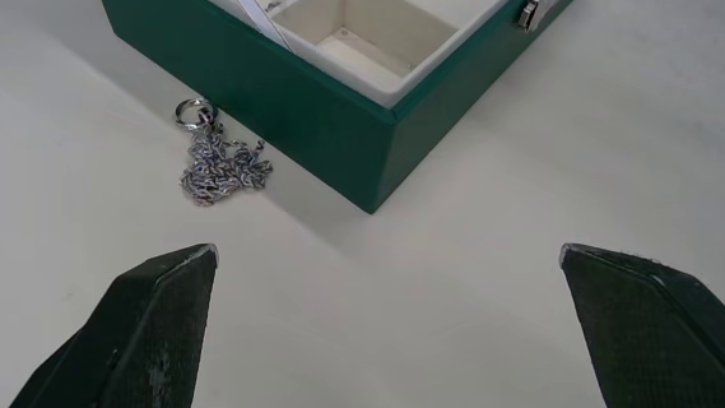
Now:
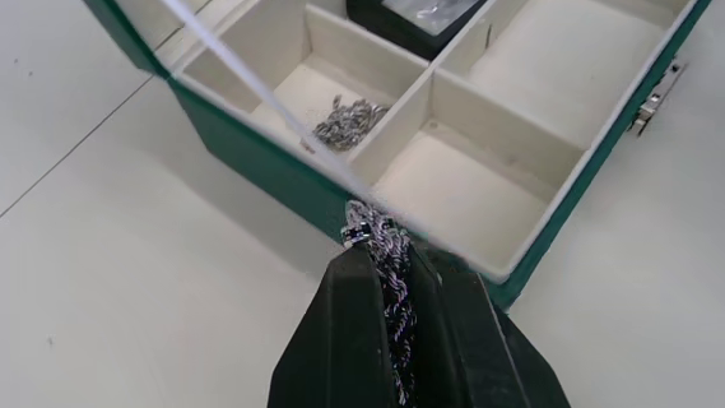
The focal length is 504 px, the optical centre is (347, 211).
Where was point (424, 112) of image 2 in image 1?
[337, 15]
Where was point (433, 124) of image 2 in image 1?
[344, 32]
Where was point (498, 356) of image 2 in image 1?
on the gripper
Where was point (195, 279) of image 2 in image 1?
[79, 143]
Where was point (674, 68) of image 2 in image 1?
out of view
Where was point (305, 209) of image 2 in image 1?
[207, 75]
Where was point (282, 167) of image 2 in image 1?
[186, 11]
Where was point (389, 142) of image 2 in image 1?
[299, 29]
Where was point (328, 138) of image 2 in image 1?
hidden
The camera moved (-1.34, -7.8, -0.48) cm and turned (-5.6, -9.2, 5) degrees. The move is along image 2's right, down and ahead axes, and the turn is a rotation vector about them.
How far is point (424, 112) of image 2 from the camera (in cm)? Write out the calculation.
Same point in image 1: (337, 15)
Lens distortion: small
With the camera's turn undone = (337, 15) rotated by (5.6, 9.2, -5) degrees = (399, -48)
Parallax in y = -48 - 112 = -160 px
Pixels from centre = -48 - 211 = -259 px
Depth = (focal length * move down - pixels from centre * move ahead) / parallax = (504 * (-7.8) - (-259) * (-0.48)) / (-160) = (-3931.2 - 124.32) / (-160) = -4055.52 / (-160) = 25.3 cm
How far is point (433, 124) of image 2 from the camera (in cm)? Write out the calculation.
Same point in image 1: (344, 32)
Lens distortion: small
With the camera's turn undone = (344, 32) rotated by (5.6, 9.2, -5) degrees = (408, -30)
Parallax in y = -30 - 124 = -154 px
Pixels from centre = -30 - 211 = -241 px
Depth = (focal length * move down - pixels from centre * move ahead) / parallax = (504 * (-7.8) - (-241) * (-0.48)) / (-154) = (-3931.2 - 115.68) / (-154) = -4046.88 / (-154) = 26.3 cm
